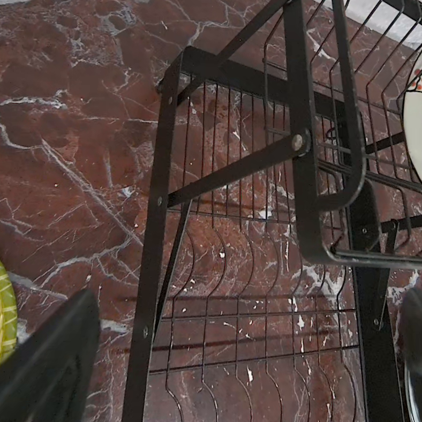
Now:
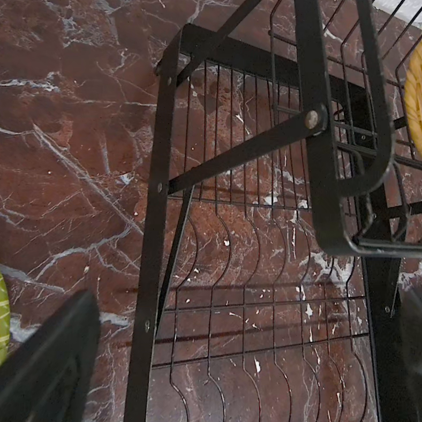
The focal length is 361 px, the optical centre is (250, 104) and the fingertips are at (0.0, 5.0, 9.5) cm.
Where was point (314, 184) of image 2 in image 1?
[298, 199]
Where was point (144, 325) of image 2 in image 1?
[143, 332]
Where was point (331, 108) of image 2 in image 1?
[315, 131]
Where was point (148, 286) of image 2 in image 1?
[147, 295]
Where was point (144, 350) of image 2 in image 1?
[142, 356]
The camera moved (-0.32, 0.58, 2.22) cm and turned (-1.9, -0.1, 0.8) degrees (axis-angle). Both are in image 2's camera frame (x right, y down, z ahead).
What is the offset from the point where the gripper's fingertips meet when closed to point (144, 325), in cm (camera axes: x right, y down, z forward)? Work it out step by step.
Match in image 1: (143, 332)
Lens distortion: small
With the camera's turn undone = (143, 332) rotated by (1.9, 0.1, -0.8) degrees = (149, 317)
Disparity in y = 317 − 325 = -8 px, too small to triangulate
Depth by eye ≈ 26.4 cm
Right of the camera ≈ -7.7 cm
Down from the camera ≈ 15.2 cm
From the fingertips = (right, down, depth) − fingertips = (-7.7, 15.2, 26.4) − (0.0, 5.0, 9.5) = (-7.7, 10.2, 16.9) cm
Between the fingers? no
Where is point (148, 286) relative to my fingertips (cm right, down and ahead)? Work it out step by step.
Match in image 1: (147, 295)
Lens distortion: small
With the camera's turn undone = (147, 295) rotated by (1.9, 0.1, -0.8) degrees = (152, 281)
Disparity in y = 281 − 286 = -5 px, too small to triangulate
Depth by eye ≈ 27.4 cm
Right of the camera ≈ -7.7 cm
Down from the camera ≈ 13.0 cm
From the fingertips = (right, down, depth) − fingertips = (-7.7, 13.0, 27.4) − (0.0, 5.0, 9.5) = (-7.7, 8.0, 17.9) cm
Between the fingers? no
